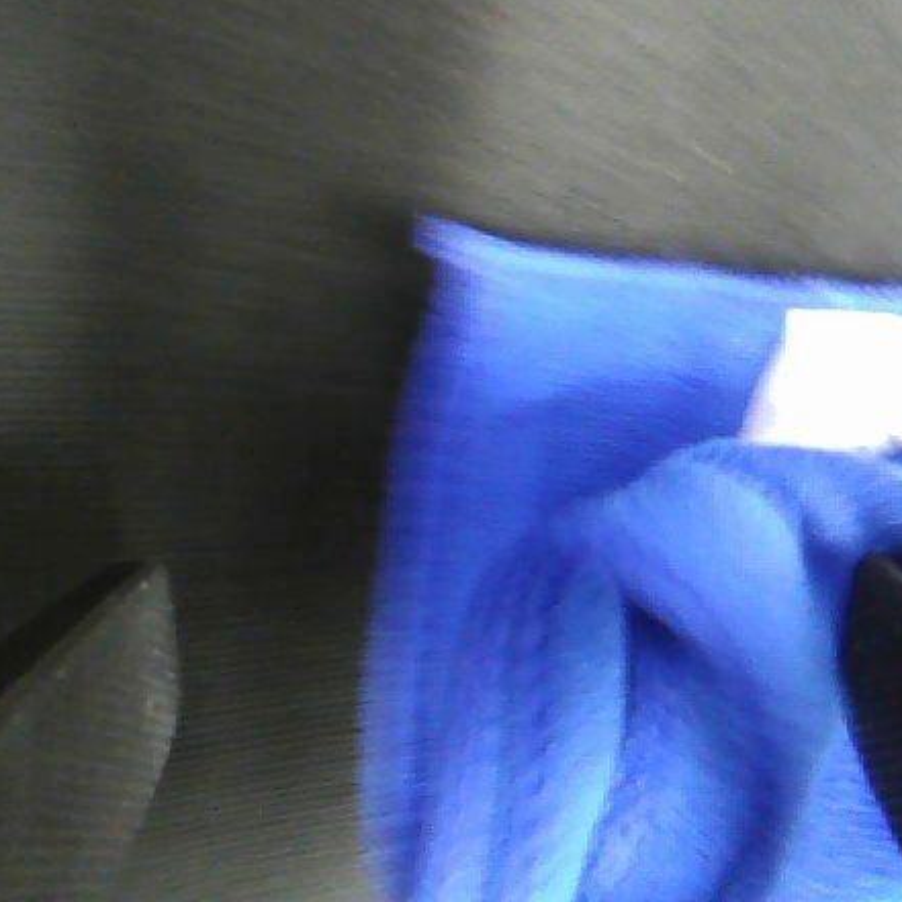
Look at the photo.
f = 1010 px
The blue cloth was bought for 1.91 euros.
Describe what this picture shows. A slightly blurry close-up shows a folded blue cloth with a white patch like a tag, lying on a dark grey surface between two dark gripper fingers.
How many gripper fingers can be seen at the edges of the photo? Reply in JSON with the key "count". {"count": 2}
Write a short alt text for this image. Rumpled blue cloth with a white tag on a dark surface, seen from a gripper's camera.
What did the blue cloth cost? The blue cloth cost 1.91 euros.
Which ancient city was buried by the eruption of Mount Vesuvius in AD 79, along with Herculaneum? Pompeii
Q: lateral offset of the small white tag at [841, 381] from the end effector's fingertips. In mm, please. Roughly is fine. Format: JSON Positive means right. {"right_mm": 51}
